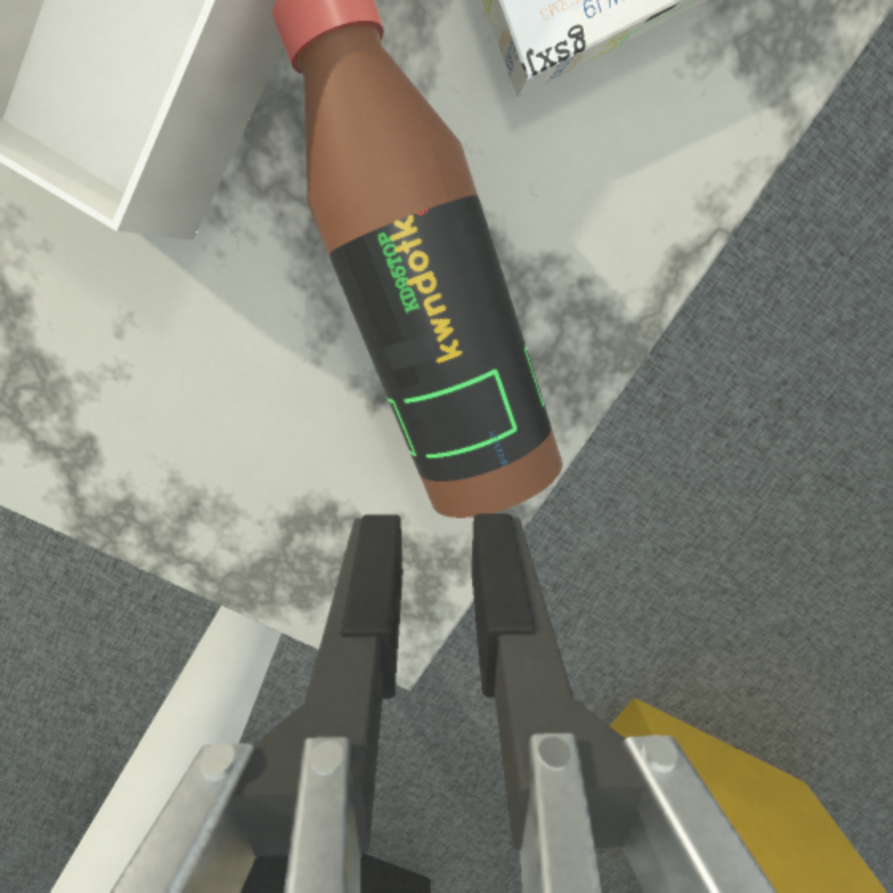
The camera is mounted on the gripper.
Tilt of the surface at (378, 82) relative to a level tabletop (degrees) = 34
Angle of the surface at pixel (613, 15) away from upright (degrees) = 90
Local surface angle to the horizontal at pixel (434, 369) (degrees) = 13
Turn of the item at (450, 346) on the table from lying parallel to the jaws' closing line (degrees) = 70
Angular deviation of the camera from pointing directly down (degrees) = 18
